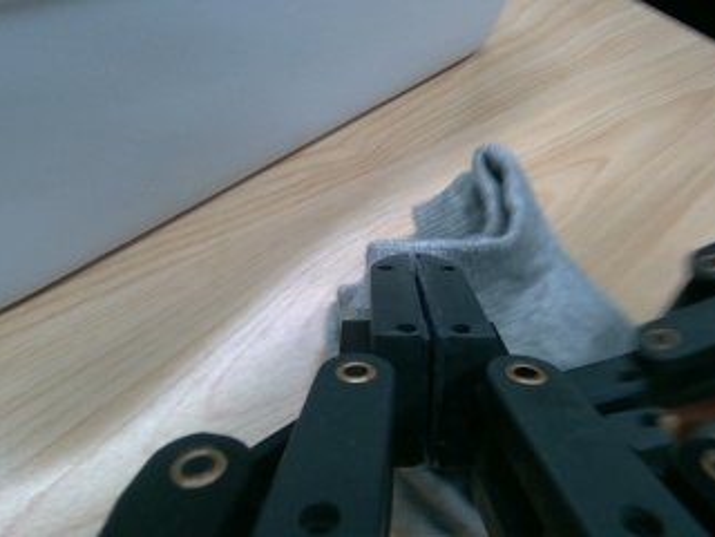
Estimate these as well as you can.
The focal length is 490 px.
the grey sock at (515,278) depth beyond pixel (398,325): 1.8 in
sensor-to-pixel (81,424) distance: 4.3 in
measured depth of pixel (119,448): 4.3 in
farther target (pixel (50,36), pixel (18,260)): Pixel (18,260)
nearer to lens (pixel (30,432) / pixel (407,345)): Pixel (407,345)
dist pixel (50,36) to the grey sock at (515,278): 4.5 in
